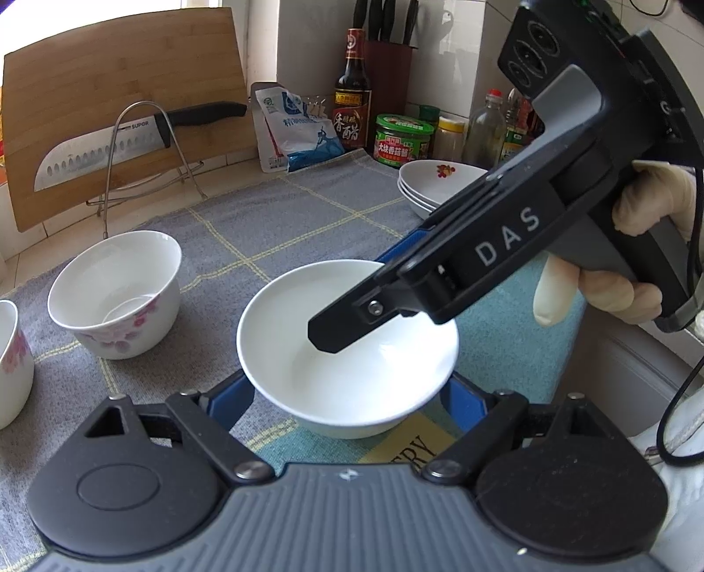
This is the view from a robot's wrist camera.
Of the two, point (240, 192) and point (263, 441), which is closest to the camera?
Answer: Point (263, 441) is nearer the lens.
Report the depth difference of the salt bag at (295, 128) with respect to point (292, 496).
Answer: My estimate is 40.6 centimetres.
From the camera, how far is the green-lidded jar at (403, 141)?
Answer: 49.0 centimetres or so.
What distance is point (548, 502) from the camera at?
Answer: 4.4 centimetres, roughly.
